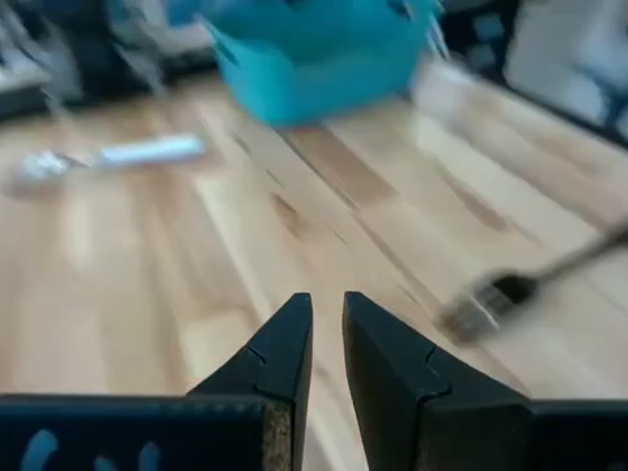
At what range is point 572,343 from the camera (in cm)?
21.9

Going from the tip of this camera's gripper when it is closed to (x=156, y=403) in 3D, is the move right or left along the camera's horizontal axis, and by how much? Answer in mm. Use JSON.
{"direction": "left", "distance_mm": 18}

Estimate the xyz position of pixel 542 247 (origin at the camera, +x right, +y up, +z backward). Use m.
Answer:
(0.142, -0.008, -0.270)

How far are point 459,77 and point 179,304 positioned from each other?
377mm

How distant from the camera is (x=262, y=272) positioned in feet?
0.872

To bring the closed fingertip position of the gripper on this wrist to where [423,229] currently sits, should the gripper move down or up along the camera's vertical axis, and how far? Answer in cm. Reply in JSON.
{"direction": "up", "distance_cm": 2.4}

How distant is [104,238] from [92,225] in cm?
2.1

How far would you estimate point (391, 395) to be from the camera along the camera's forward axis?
6.9cm

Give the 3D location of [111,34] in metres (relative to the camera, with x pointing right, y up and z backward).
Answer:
(-0.217, 0.216, -0.443)

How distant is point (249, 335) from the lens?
0.232 meters

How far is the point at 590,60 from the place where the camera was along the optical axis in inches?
26.53

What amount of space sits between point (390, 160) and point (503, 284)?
5.79 inches

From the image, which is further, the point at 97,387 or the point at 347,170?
the point at 347,170

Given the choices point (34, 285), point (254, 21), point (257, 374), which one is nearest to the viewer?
point (257, 374)

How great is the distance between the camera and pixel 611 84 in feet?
2.225

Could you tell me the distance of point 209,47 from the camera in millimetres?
503

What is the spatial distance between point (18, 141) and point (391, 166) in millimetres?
368

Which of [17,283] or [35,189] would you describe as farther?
[35,189]

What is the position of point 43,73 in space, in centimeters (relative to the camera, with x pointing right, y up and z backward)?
(-32.0, 19.2, -48.4)

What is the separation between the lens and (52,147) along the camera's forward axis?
0.398 metres

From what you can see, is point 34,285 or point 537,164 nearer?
point 34,285

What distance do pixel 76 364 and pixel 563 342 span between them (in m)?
0.256

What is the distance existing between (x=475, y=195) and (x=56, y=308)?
0.953ft

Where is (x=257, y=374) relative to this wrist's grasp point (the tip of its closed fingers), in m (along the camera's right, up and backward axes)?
(-0.013, -0.001, 0.047)

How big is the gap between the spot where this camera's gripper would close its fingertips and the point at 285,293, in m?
0.145

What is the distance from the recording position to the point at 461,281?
9.97 inches

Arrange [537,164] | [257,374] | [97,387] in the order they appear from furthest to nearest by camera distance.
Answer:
[537,164] > [97,387] > [257,374]
